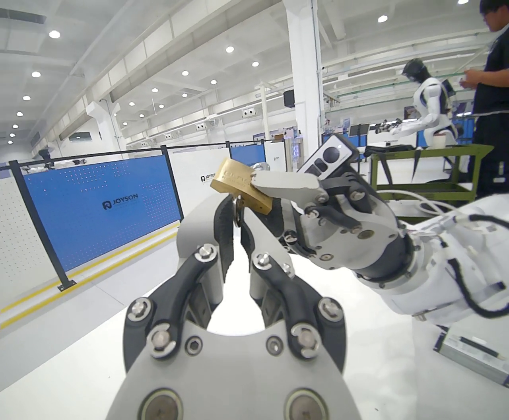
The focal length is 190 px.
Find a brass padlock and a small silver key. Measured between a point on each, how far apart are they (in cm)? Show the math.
Brass padlock: at (234, 181), depth ≈ 13.0 cm
Small silver key: at (239, 204), depth ≈ 13.3 cm
Gap across the image ≈ 1.6 cm
Depth gap = 13.3 - 13.0 = 0.3 cm
Distance = sqrt(gap across the image^2 + depth gap^2) = sqrt(1.6^2 + 0.3^2) = 1.6 cm
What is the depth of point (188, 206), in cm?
284.6
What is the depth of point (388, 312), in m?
0.374
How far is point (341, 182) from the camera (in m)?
0.134
